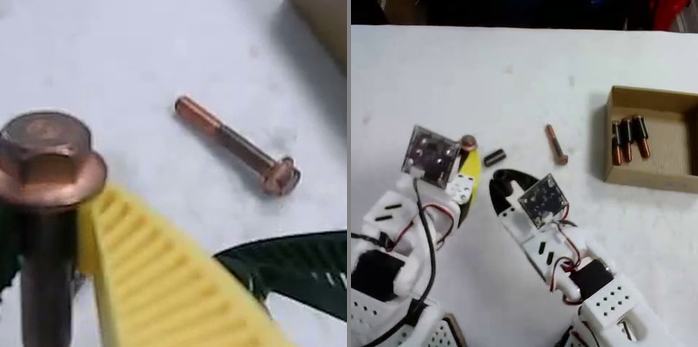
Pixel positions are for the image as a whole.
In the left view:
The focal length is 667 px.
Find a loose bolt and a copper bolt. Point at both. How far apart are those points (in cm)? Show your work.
Loose bolt: pixel (236, 147), depth ≈ 33.1 cm
Copper bolt: pixel (43, 165), depth ≈ 11.4 cm
Difference across the image ≈ 8.5 cm
Depth difference = 33.1 - 11.4 = 21.7 cm
Straight-line distance = sqrt(difference across the image^2 + depth difference^2) = sqrt(8.5^2 + 21.7^2) = 23.3 cm
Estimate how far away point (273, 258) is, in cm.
17.5
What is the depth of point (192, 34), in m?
0.397
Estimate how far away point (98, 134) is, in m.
0.353
